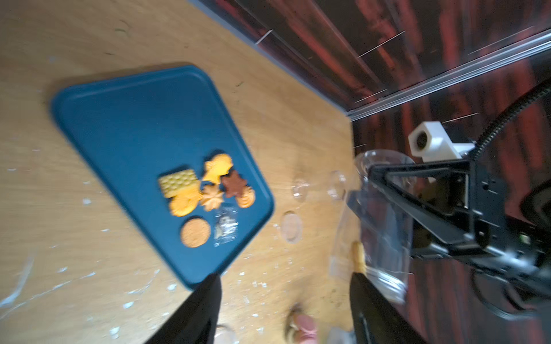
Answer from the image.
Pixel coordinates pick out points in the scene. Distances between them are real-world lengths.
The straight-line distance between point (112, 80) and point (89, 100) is 40 millimeters.
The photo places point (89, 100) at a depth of 245 millimeters.
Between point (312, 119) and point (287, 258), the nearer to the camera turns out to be point (287, 258).
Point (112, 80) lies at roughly 263 millimeters from the camera.
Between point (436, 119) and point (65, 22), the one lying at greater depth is point (436, 119).
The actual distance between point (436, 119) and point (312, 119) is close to 411 millimeters.
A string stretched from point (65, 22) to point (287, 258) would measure 513 millimeters.
